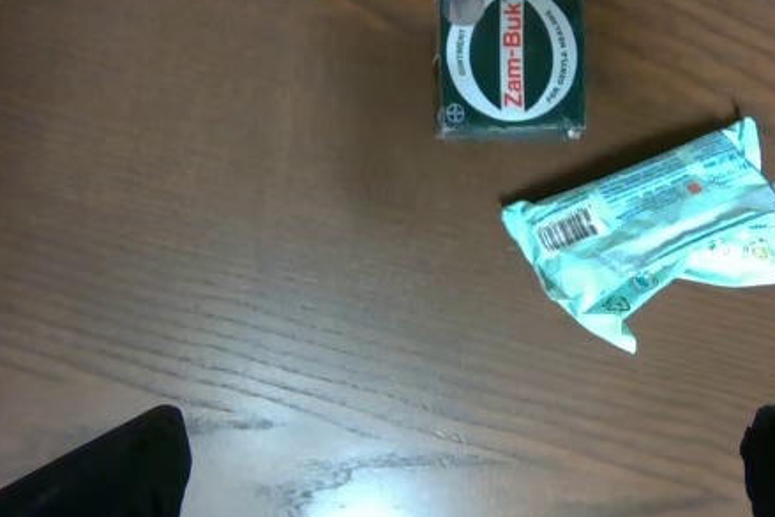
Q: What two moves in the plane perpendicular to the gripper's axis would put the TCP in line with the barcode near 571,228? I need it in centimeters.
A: In the gripper frame, pointing the fingers straight at the barcode near 571,228 calls for a shift of 4.6 centimeters to the right and 3.2 centimeters down.
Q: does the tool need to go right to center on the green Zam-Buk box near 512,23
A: yes
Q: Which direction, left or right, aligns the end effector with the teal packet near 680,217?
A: Going by the photo, right.
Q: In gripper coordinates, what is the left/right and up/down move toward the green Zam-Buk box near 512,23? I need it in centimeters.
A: You'd move 2.0 centimeters to the right and 4.7 centimeters up.
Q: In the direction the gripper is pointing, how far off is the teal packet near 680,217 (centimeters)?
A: I'd say 14.9 centimeters.
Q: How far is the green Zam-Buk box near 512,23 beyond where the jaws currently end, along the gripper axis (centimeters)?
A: 18.2 centimeters in the pointing direction.
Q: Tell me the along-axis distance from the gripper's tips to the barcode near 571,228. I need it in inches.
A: Close to 5.9 inches.
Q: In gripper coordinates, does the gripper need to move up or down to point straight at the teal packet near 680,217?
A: In gripper coordinates, the vertical direction toward the teal packet near 680,217 is down.
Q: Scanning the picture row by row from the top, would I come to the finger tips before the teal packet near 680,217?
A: No.
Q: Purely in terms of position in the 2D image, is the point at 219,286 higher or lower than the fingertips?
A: The point at 219,286 is higher in the 2D image.
